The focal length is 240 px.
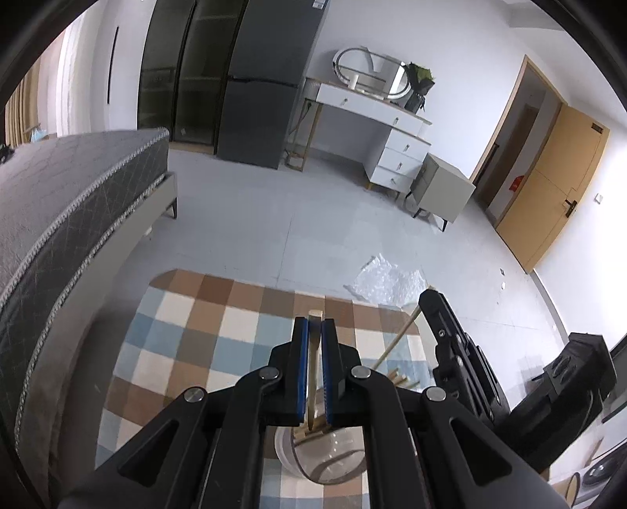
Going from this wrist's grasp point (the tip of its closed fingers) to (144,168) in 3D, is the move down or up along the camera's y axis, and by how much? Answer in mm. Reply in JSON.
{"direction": "up", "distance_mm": 380}

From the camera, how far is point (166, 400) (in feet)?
0.876

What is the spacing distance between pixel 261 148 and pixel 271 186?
0.336m

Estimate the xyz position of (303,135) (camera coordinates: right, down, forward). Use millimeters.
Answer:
(-83, -1114, 1827)

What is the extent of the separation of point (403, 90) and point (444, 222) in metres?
1.151

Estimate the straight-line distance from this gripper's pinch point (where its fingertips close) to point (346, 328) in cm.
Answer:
34.0

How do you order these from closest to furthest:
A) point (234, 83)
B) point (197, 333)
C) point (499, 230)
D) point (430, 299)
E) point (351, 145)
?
point (430, 299), point (197, 333), point (234, 83), point (351, 145), point (499, 230)

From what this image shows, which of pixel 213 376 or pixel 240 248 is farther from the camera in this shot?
pixel 240 248

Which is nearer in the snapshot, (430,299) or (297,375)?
(297,375)

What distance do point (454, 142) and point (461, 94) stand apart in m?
0.494

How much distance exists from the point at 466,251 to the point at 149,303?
2.009 metres

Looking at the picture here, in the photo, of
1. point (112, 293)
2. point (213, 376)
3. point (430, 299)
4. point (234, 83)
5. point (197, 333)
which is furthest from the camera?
point (234, 83)

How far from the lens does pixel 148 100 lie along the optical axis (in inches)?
47.38

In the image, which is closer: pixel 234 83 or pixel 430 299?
pixel 430 299

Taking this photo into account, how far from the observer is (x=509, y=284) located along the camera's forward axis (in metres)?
1.545

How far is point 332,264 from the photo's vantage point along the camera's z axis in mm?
1113

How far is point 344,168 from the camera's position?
1997 mm

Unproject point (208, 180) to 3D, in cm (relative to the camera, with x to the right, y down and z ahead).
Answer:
(-64.8, -53.9, 132.8)

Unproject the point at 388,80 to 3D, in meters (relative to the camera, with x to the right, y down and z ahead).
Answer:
(0.608, -1.511, 1.447)

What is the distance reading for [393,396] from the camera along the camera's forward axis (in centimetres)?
6.4

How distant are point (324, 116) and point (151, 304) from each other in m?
2.002

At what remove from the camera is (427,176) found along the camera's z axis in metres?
1.549

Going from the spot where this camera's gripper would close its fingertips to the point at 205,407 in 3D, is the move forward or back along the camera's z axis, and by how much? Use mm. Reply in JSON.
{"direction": "back", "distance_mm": 71}

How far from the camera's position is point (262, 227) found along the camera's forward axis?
115.6cm

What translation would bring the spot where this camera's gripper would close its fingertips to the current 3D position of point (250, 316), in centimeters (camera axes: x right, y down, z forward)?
(-11.1, 5.2, 28.4)

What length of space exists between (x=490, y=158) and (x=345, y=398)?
15.049ft

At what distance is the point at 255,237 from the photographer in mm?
1094
